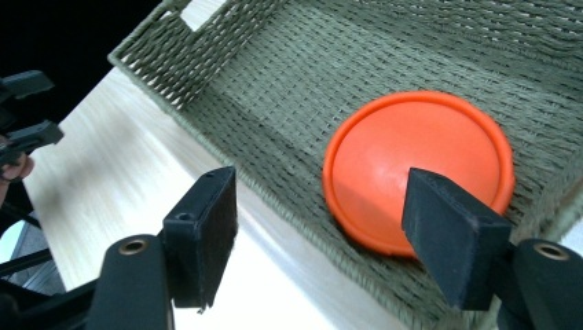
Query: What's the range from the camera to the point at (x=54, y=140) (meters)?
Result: Approx. 0.330 m
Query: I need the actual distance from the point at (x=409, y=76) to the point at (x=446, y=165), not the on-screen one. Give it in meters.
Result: Approx. 0.112 m
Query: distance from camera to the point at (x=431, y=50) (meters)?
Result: Approx. 0.311 m
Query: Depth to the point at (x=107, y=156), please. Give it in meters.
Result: Approx. 0.443 m
